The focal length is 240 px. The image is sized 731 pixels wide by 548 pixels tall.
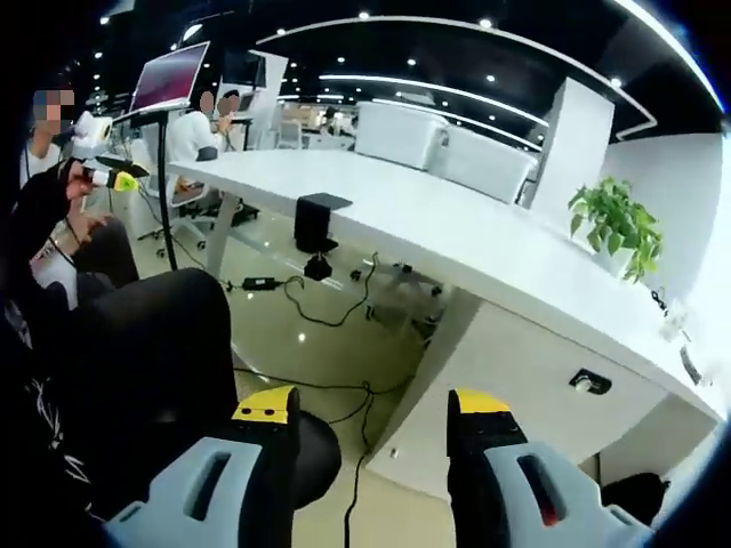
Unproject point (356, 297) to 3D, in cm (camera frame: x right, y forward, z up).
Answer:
(-11.6, 138.8, -14.0)

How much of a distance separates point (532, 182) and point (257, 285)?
3.135 m

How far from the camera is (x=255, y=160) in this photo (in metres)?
0.518

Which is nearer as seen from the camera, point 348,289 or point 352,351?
point 352,351

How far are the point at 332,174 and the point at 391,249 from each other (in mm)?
320

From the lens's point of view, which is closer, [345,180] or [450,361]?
[450,361]

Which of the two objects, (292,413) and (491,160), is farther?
(491,160)

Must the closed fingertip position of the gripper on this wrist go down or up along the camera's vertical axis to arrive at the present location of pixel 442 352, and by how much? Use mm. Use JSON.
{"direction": "down", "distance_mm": 45}

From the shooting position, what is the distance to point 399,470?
47.6cm

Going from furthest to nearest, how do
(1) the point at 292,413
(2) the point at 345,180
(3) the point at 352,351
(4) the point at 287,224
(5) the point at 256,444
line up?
(4) the point at 287,224, (3) the point at 352,351, (2) the point at 345,180, (1) the point at 292,413, (5) the point at 256,444

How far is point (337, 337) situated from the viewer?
1104 millimetres

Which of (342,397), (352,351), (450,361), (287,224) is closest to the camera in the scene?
(450,361)

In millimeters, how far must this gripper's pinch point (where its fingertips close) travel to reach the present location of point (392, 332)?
1112

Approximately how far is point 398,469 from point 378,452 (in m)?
0.094

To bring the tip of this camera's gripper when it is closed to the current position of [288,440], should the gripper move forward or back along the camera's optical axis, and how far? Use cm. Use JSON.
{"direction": "back", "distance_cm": 6.2}

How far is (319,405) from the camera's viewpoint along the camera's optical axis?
78.3 centimetres

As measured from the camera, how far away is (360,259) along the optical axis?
5.841 ft

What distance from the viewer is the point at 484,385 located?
0.866 ft

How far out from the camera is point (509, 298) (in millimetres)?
211

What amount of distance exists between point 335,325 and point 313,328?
112 millimetres

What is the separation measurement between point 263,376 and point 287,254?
0.971 m

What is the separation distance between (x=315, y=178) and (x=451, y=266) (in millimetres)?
309

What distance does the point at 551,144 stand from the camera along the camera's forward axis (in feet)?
7.160

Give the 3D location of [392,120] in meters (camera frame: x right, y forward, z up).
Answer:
(0.072, 0.963, 0.717)

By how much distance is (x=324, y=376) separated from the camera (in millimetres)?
903

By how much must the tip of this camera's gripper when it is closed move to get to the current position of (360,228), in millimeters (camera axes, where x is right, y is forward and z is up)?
(-29, 124, 102)

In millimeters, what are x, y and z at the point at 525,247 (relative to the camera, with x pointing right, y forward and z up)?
(256, 356, 45)
